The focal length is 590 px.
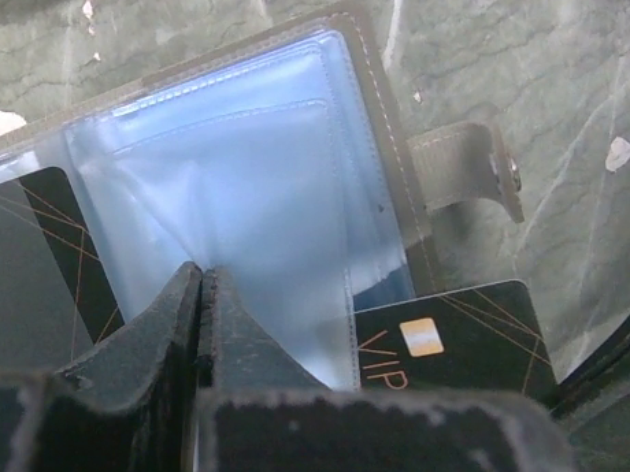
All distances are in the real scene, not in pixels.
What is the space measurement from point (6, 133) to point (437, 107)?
11.3cm

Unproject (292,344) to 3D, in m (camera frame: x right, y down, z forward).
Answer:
(-0.006, 0.028, 0.156)

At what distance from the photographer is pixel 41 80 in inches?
5.16

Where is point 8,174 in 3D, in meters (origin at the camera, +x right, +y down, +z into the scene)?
(-0.071, -0.014, 0.128)

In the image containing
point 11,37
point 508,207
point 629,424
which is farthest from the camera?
point 508,207

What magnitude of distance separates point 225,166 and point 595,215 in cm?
11.8

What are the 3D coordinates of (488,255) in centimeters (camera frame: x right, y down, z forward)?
(5.0, 0.5, 18.3)

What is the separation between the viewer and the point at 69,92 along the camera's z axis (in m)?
0.134

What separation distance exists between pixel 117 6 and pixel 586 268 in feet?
0.519

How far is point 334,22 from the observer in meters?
0.150

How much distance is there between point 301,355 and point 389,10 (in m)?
0.093

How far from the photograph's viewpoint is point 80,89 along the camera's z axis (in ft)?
0.441

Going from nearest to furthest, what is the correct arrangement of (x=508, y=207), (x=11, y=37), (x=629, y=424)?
(x=11, y=37)
(x=629, y=424)
(x=508, y=207)

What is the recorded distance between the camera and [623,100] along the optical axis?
18.6cm

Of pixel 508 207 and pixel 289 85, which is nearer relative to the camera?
pixel 289 85

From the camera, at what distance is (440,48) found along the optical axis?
162 mm

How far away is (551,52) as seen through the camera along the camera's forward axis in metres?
0.174

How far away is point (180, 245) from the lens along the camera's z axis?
0.143 metres

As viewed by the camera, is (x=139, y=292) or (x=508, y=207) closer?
(x=139, y=292)

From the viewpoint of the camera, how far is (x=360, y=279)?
159 mm

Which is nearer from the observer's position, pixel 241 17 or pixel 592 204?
pixel 241 17

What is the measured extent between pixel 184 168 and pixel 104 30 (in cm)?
3.8

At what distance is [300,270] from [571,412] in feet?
0.237
